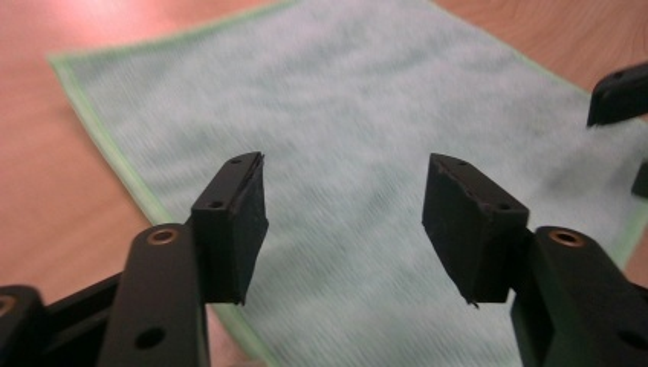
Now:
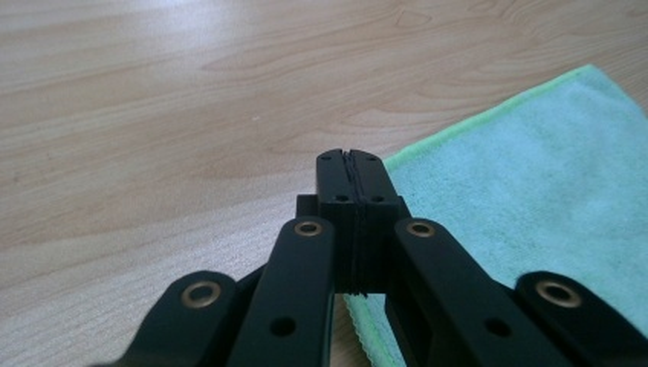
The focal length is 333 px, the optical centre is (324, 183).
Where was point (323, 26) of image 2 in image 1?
out of view
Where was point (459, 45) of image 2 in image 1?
out of view
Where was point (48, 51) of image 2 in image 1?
out of view
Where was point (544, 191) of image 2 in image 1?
[318, 55]
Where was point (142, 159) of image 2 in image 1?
out of view
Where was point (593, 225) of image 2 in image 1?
[360, 71]
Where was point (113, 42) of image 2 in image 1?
out of view
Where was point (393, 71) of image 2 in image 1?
out of view
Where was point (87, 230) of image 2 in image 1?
out of view
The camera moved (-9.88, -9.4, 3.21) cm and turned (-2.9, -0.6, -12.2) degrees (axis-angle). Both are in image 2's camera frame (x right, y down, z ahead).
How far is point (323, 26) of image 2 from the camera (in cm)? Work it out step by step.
Same point in image 1: out of view, so can't triangulate
Depth by eye: about 19.5 cm
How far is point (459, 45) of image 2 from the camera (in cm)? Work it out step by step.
Same point in image 1: out of view, so can't triangulate
Depth by eye: about 21.6 cm
